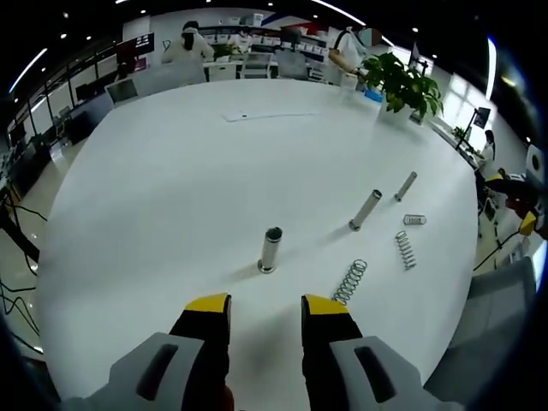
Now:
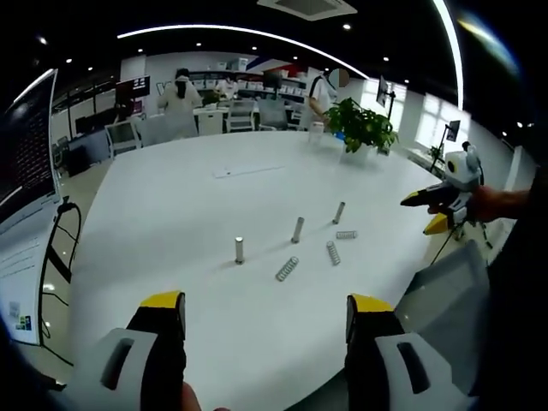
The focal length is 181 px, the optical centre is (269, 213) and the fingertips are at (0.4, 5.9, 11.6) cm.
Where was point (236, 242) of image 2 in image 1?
[268, 239]
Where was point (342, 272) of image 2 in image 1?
[416, 282]
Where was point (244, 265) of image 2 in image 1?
[276, 272]
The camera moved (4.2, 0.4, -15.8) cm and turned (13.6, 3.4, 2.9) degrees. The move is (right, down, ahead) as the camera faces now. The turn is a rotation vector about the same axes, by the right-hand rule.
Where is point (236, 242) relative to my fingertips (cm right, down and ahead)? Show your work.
Same point in image 1: (268, 239)
Lens distortion: small
Corrected for the turn = (268, 239) rotated by (-13.6, -3.4, -2.9) degrees = (259, 286)
Shift in y = 286 − 242 = 44 px
Pixels from centre = 286 − 213 = 73 px
Depth = (focal length × move down − pixels from centre × move ahead) / shift = (181 × 0.4 − 73 × (-15.8)) / 44 = (72.4 − (-1153.4)) / 44 = 1225.8 / 44 = 27.9 cm
Right of the camera ≈ -5.1 cm
Down from the camera ≈ 4.6 cm
From the fingertips = (right, down, depth) − fingertips = (-5.1, 4.6, 27.9) − (0.4, 5.9, 11.6) = (-5.5, -1.3, 16.3) cm
Between the fingers? no
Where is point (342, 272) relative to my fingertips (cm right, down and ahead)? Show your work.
Same point in image 1: (416, 282)
Lens distortion: too large to triangulate
Depth by eye ≈ 30.6 cm
Right of the camera ≈ 13.5 cm
Down from the camera ≈ 11.0 cm
From the fingertips = (right, down, depth) − fingertips = (13.5, 11.0, 30.6) − (0.4, 5.9, 11.6) = (13.1, 5.1, 19.0) cm
Between the fingers? no
